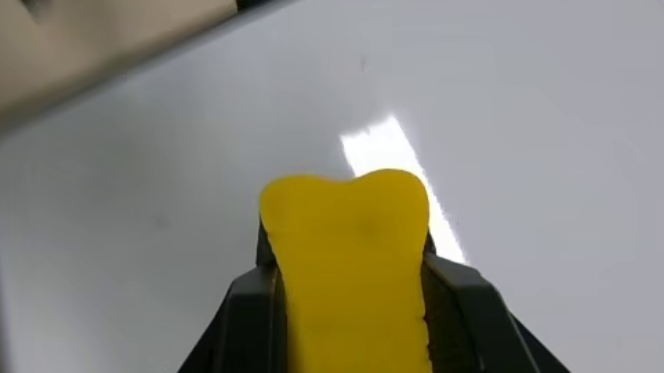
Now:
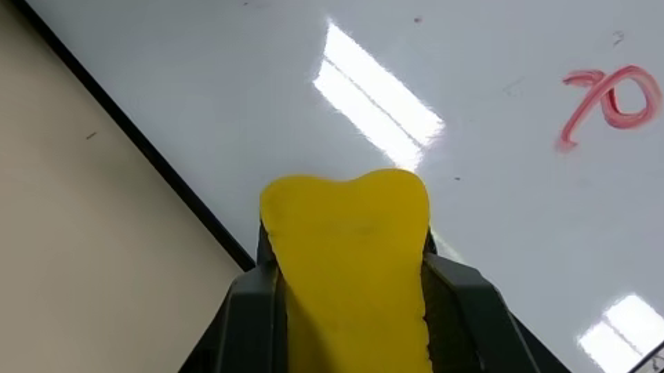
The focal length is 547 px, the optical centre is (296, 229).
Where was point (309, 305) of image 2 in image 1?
moved
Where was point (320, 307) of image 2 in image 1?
moved
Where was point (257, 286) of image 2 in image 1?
on the gripper
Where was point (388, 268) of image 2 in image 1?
moved
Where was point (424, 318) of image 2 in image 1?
on the gripper
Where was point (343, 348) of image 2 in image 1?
moved
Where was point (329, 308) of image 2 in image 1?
moved
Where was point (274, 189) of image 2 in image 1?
moved
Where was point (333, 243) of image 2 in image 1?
moved
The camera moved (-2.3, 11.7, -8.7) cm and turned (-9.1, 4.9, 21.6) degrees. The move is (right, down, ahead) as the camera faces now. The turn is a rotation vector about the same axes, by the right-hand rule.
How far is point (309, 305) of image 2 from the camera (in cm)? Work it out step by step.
Match in image 1: it moved, so can't triangulate
Depth by eye ~ 9.3 cm
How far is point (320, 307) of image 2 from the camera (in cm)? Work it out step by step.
Match in image 1: it moved, so can't triangulate
Depth by eye ~ 9.3 cm
